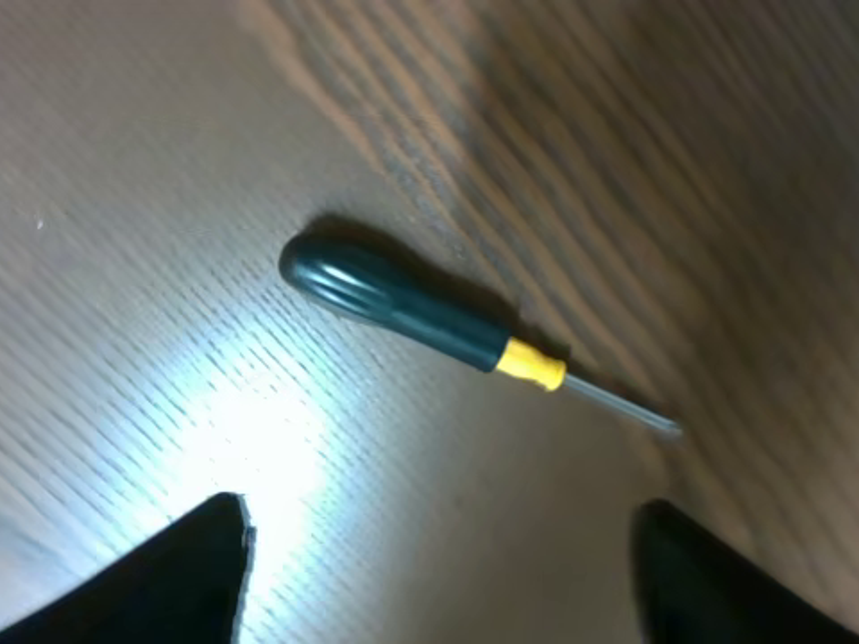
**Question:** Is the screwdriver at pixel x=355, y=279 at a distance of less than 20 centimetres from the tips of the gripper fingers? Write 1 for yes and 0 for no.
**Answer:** 1

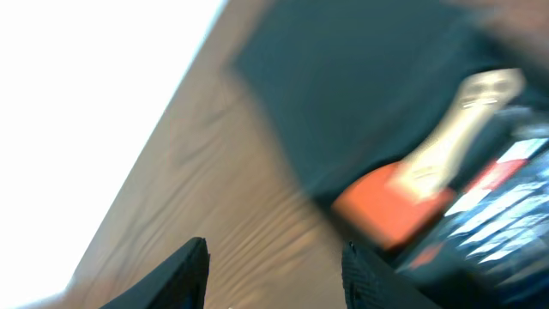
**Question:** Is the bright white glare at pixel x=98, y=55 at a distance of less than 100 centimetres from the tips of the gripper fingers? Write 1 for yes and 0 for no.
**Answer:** 1

